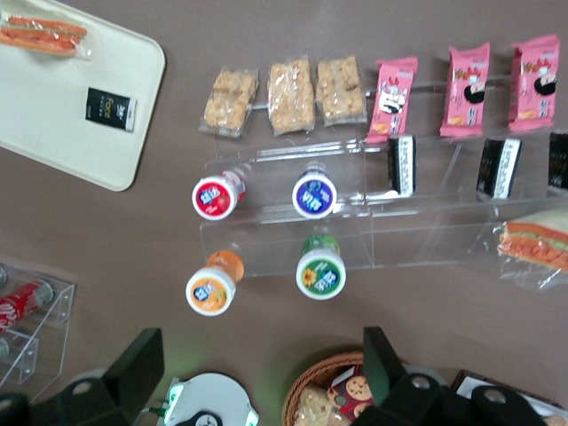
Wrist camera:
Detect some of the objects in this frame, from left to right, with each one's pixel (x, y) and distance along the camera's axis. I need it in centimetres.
- wrapped sandwich: [25, 25]; 48.8 cm
- red soda can: [35, 295]; 62.3 cm
- clear acrylic display stand: [36, 343]; 70.4 cm
- white tray: [43, 97]; 59.0 cm
- black snack package: [102, 107]; 55.8 cm
- brown wicker basket: [321, 374]; 63.5 cm
- red snack package: [351, 392]; 58.5 cm
- pink snack package: [390, 114]; 49.1 cm
- black snack package: [401, 149]; 42.7 cm
- clear acrylic display stand: [445, 220]; 58.4 cm
- pink snack package: [468, 72]; 47.1 cm
- black snack package: [500, 159]; 42.1 cm
- pink snack package: [535, 61]; 46.2 cm
- wrapped sandwich: [541, 238]; 38.3 cm

